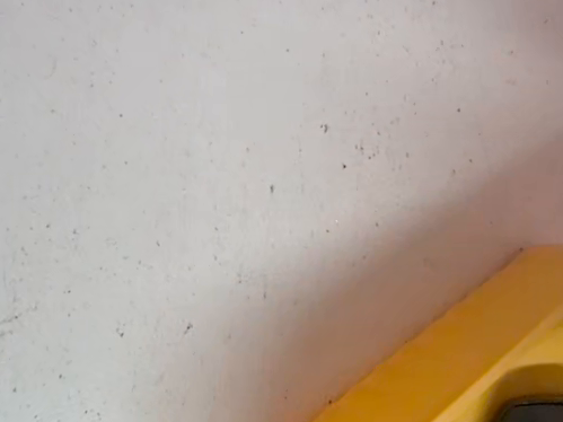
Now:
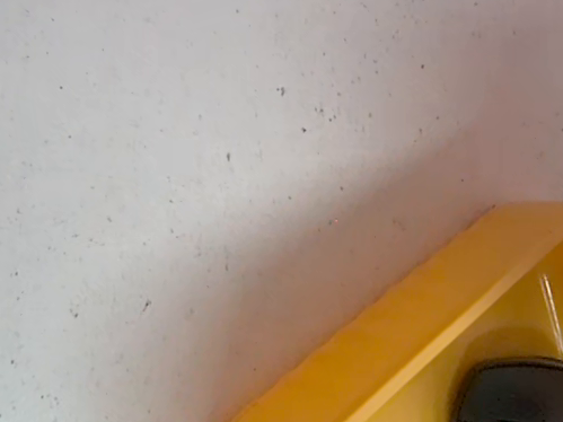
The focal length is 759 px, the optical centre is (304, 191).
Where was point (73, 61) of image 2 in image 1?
[134, 91]
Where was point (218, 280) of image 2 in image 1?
[256, 307]
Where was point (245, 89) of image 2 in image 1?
[291, 125]
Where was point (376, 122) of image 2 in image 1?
[412, 162]
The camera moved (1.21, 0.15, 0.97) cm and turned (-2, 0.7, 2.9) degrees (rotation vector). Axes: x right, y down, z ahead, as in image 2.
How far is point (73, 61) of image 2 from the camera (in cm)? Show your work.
In image 1: (134, 91)
Lens distortion: small, but non-square pixels can throw off triangulation
Depth ~ 24.4 cm
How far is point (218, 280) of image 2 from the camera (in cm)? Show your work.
In image 1: (256, 307)
Lens distortion: small, but non-square pixels can throw off triangulation
Depth ~ 28.1 cm
